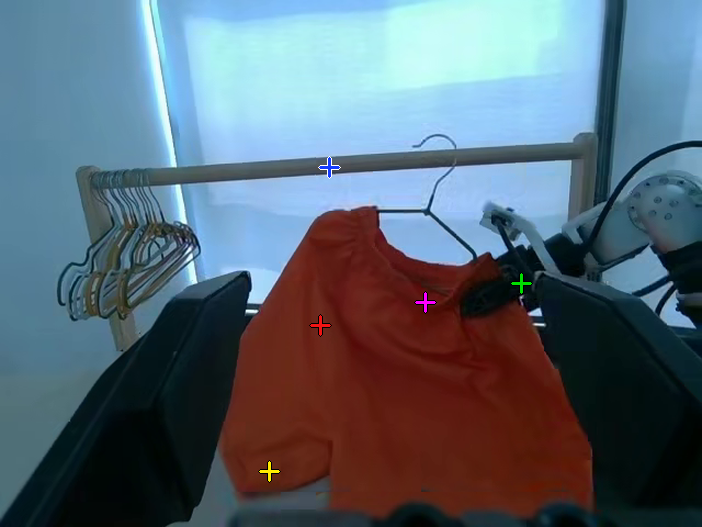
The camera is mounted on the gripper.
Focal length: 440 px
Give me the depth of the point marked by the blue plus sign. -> Approximately 676 mm.
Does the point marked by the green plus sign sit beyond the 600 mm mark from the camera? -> Nope.
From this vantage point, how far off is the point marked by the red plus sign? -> Approximately 464 mm.
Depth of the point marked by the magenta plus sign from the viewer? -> Approximately 462 mm.
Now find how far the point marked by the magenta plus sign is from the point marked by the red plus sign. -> Approximately 114 mm.
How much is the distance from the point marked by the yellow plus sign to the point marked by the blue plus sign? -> Approximately 439 mm.
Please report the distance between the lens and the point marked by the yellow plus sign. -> Approximately 423 mm.
